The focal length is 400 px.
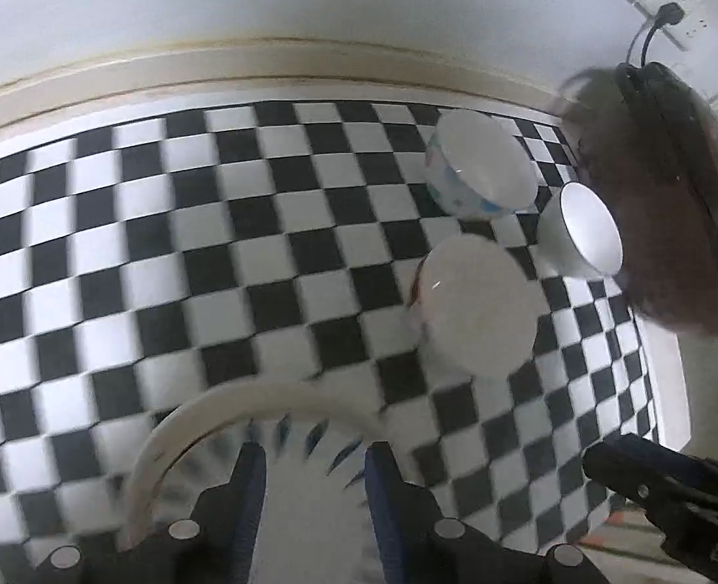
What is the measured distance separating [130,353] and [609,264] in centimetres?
48.3

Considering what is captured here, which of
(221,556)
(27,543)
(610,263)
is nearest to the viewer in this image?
(221,556)

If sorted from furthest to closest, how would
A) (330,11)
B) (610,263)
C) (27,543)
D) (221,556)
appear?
1. (610,263)
2. (330,11)
3. (27,543)
4. (221,556)

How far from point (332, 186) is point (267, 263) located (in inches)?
3.88

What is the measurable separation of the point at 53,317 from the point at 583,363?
1.752ft

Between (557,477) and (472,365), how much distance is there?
0.210 m

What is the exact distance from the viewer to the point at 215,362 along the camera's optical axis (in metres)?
0.283

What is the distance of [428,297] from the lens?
291 mm

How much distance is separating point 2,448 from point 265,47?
43.0 cm

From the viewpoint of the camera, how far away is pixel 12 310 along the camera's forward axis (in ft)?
0.769

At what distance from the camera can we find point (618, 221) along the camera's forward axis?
413 millimetres

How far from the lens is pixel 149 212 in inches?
11.68

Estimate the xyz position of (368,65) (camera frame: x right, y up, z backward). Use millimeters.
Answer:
(17, 254, -401)

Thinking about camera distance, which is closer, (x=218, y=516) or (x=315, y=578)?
(x=218, y=516)

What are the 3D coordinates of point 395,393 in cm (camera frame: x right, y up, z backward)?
(3.1, -8.3, -32.7)

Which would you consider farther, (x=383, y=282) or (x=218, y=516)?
(x=383, y=282)

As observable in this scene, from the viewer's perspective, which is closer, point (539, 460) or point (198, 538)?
point (198, 538)

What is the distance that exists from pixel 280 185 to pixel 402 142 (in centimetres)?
14.5

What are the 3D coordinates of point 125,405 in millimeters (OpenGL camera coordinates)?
(-171, -79, -250)

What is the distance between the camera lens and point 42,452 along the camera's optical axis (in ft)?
0.703

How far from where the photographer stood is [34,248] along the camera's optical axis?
0.833 feet

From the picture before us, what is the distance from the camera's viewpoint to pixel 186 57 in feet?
1.034

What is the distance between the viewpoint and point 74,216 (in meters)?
0.273
